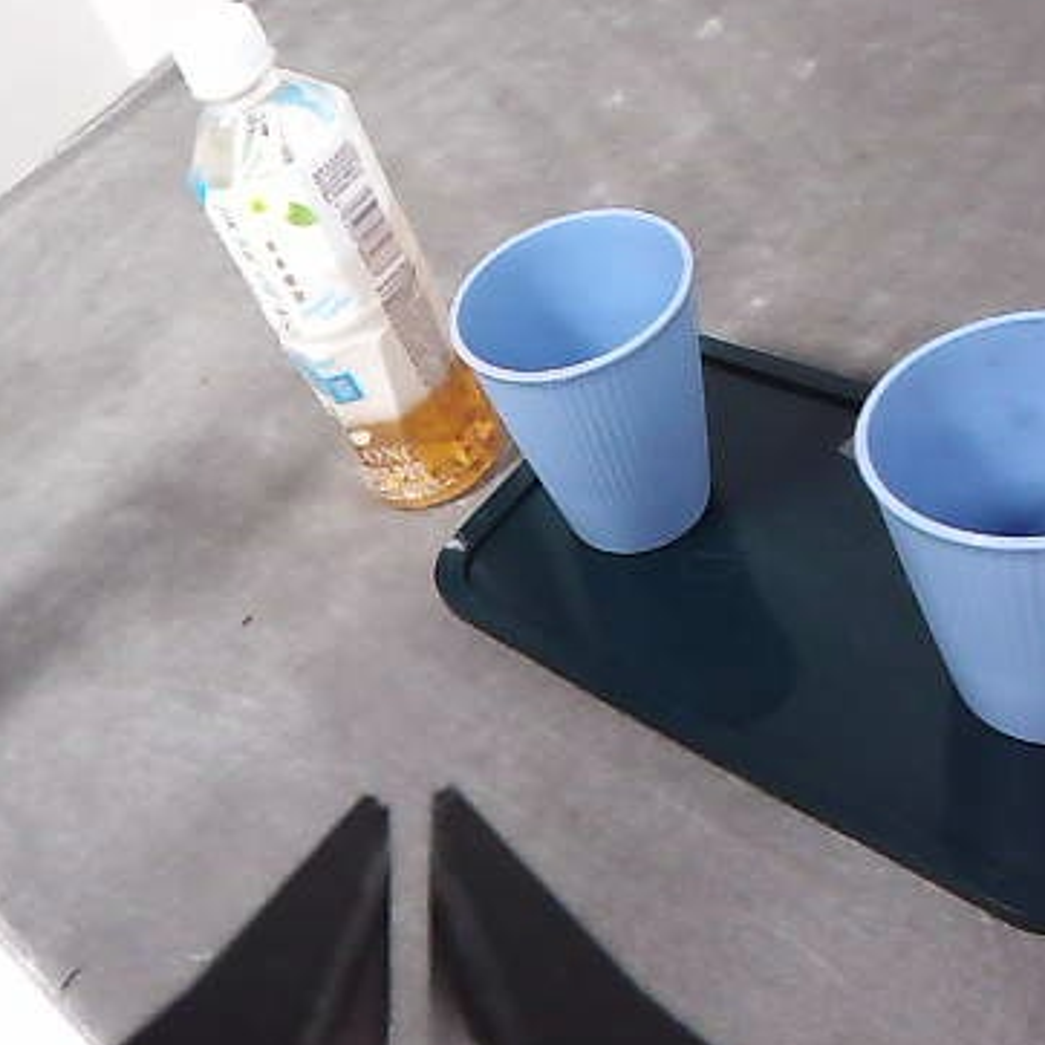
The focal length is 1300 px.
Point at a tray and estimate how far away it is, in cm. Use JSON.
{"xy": [757, 674], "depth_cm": 43.5}
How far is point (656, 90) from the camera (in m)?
0.68
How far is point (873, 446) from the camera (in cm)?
34.8
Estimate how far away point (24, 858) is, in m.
0.50
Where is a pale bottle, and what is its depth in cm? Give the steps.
Position in the image: (324, 272)
Edges: (213, 13), (438, 504)
Size in the image = sqrt((438 - 213)**2 + (504 - 13)**2) = 540 px
Actual size ~ 20.9 cm
Depth = focal length * actual size / size in the image = 1300 * 20.9 / 540 = 50.3 cm
